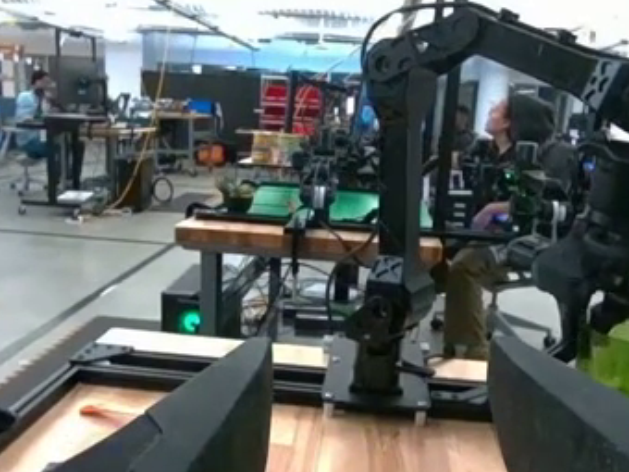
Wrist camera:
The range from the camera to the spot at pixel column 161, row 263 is 4324 mm.
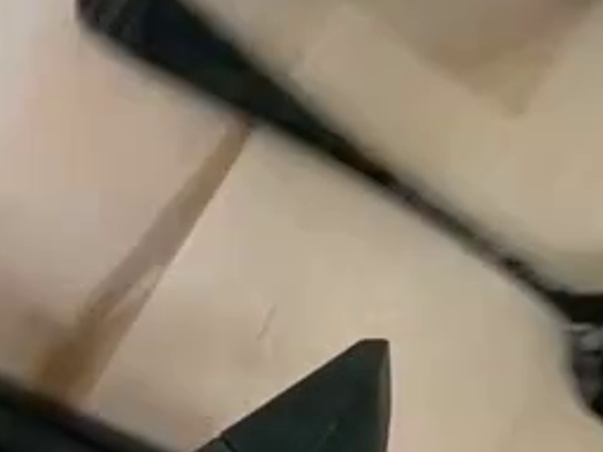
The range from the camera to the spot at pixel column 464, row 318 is 180 mm.
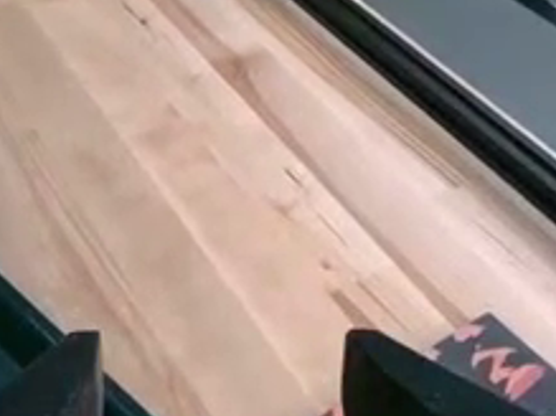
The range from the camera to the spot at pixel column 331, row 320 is 435 mm.
